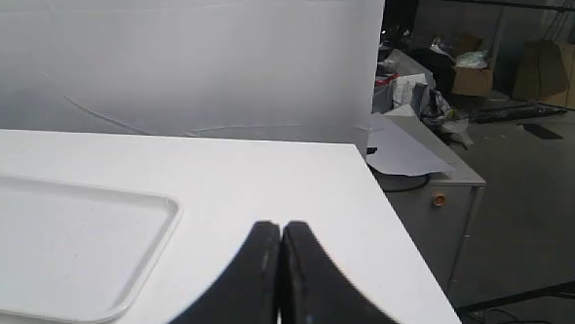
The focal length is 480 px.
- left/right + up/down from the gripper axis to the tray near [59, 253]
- 7.8 inches left, then 7.0 inches down
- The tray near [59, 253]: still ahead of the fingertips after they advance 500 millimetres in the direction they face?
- nope
